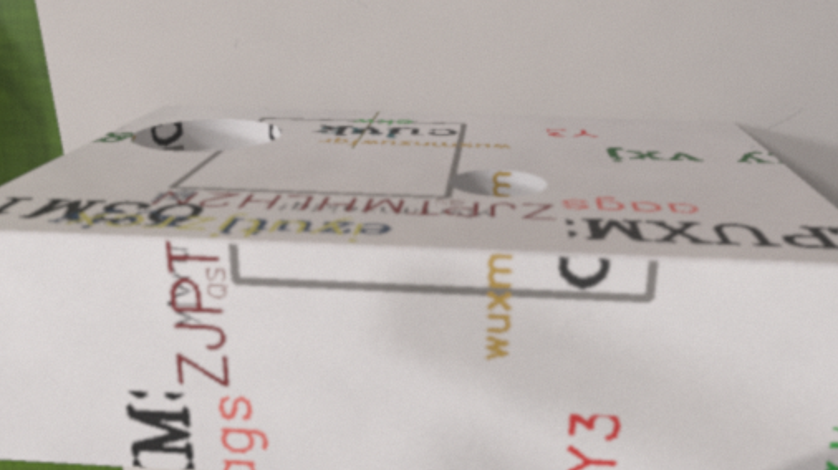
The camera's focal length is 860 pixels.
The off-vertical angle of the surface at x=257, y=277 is 90 deg.
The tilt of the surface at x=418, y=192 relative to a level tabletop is 90 deg.
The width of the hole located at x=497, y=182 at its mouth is 0.020 metres.
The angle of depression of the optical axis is 70 deg.
